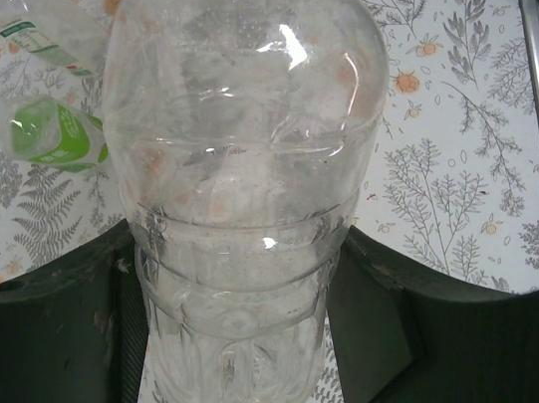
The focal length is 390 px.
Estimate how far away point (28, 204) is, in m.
0.472
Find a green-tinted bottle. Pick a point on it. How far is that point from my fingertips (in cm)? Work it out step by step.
Where the fingertips would meet: at (237, 214), depth ≈ 14.9 cm
Green-tinted bottle: at (50, 132), depth ≈ 34.8 cm
Forward = object depth - fingertip depth = 34.8 - 14.9 = 19.9 cm
Right of the fingertips ≈ -16.6 cm
Down from the fingertips ≈ -4.8 cm
Straight-line distance = sqrt(forward^2 + right^2 + down^2) = sqrt(19.9^2 + (-16.6)^2 + (-4.8)^2) = 26.4 cm
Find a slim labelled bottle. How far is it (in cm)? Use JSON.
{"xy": [8, 1], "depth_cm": 34.7}
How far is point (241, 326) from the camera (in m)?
0.080
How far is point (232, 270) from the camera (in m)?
0.078
